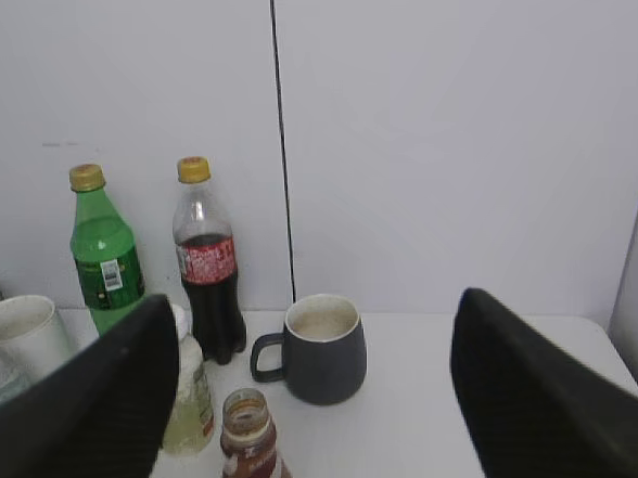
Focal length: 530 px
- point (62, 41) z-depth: 54.9cm.
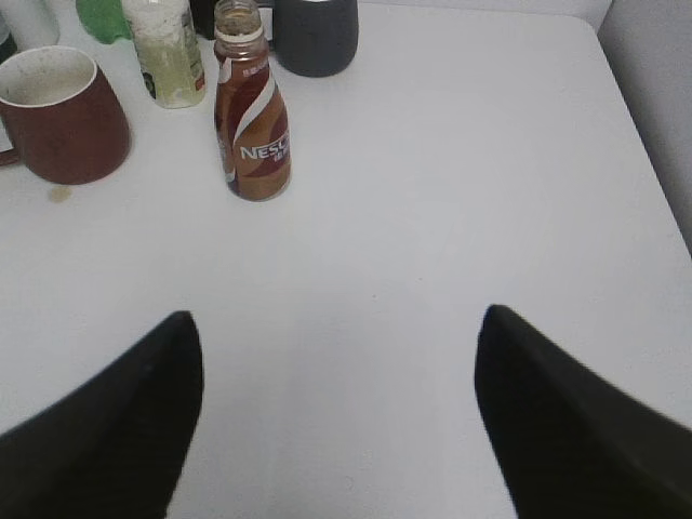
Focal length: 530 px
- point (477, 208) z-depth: 44.7cm.
